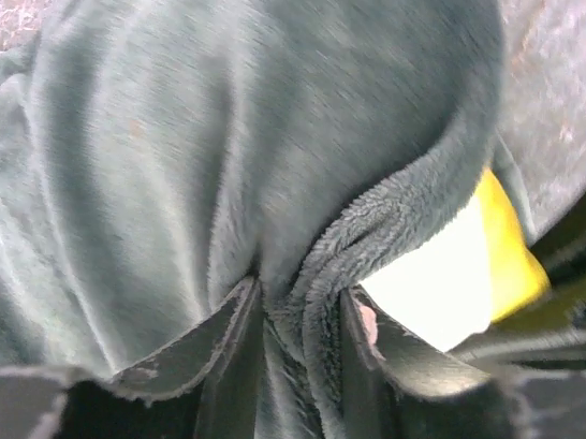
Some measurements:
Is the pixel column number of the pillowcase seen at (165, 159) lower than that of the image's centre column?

Yes.

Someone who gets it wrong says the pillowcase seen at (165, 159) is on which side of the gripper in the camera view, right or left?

Right.

